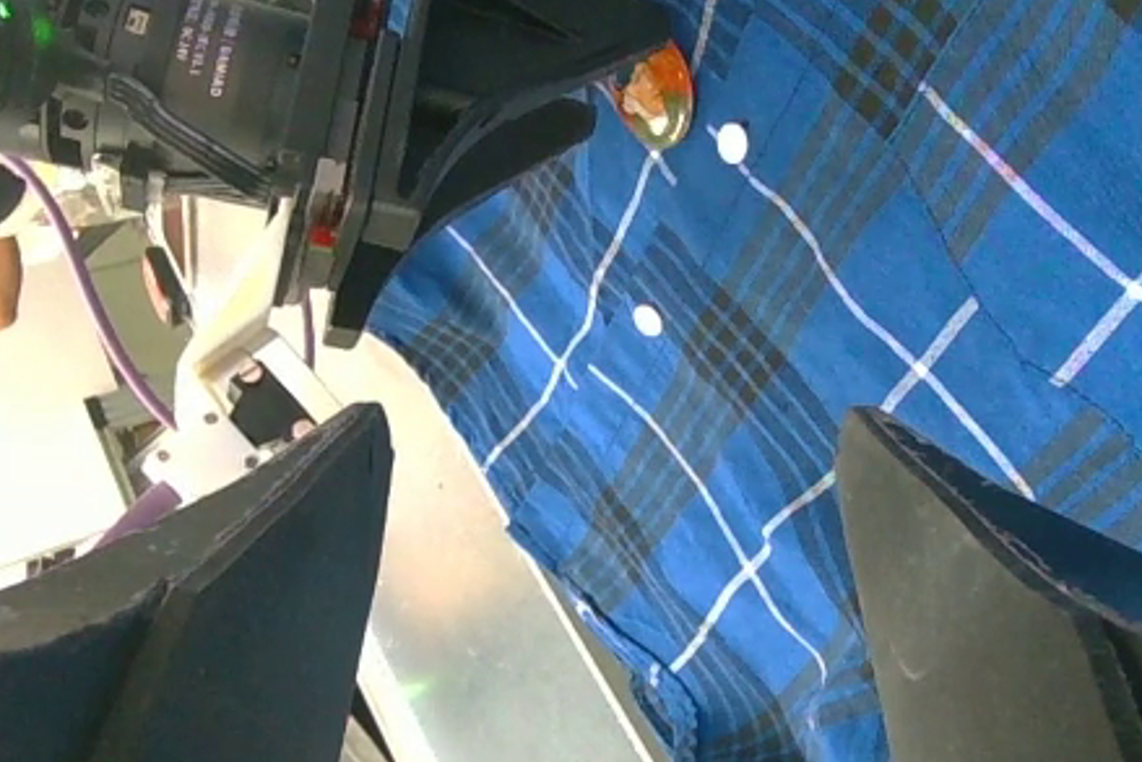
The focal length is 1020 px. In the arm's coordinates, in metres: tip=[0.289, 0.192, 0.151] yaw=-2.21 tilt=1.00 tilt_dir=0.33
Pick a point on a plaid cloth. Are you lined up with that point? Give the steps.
Plaid cloth: at (1086, 198)
Where the gripper would land if it went straight down: (1098, 236)
Offset right in the image ≈ -0.004 m
Offset up in the image ≈ 0.007 m
Image right, in the arm's axes = (cos(yaw), sin(yaw)) = (cos(-2.21), sin(-2.21)) = (-0.597, -0.803)
Image up, in the arm's axes = (-sin(yaw), cos(yaw)) = (0.803, -0.597)
Move = offset right * image right + offset up * image up = -0.004 * (-0.597, -0.803) + 0.007 * (0.803, -0.597) = (0.008, -0.001) m
New position = tip + move = (0.289, 0.192) + (0.008, -0.001) = (0.297, 0.191) m
Length of the move = sqrt(0.008^2 + (-0.001)^2) = 0.008 m
Lined up (within 0.02 m)? 0.008 < 0.02, so yes
